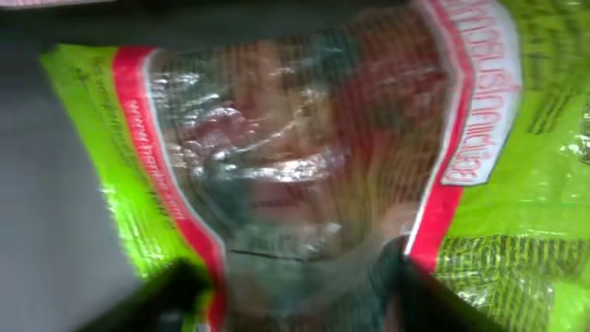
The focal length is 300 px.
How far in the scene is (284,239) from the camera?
0.085 m

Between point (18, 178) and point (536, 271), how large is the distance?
158 mm

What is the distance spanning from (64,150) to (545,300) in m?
0.151

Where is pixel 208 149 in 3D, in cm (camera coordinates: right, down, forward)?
(-2.5, -0.5, 8.5)

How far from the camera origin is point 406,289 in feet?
0.266

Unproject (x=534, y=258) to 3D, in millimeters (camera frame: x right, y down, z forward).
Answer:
(71, 27, 88)

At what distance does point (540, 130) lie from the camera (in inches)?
3.20

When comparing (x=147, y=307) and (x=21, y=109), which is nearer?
(x=147, y=307)

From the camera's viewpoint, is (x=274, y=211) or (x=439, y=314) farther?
(x=274, y=211)

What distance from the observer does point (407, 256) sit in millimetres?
87

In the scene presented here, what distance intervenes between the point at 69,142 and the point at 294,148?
0.225 ft

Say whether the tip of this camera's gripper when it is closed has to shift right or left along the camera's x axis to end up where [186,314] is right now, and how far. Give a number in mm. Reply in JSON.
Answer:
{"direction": "left", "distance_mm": 31}

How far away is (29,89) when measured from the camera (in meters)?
0.086

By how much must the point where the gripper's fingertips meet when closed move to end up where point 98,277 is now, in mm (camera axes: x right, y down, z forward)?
(-63, 2, 1)

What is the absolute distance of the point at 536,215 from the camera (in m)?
0.087

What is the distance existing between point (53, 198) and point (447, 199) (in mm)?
117

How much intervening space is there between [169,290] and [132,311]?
1.4 cm

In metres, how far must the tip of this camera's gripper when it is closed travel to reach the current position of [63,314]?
0.076

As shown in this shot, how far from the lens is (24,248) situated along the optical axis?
93 millimetres

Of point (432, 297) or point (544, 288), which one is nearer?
point (432, 297)

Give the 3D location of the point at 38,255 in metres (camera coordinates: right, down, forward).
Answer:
(-0.081, 0.028, 0.093)

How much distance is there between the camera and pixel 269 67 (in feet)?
0.279

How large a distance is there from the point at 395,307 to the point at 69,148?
108 mm

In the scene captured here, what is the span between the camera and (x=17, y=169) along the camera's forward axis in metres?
0.089
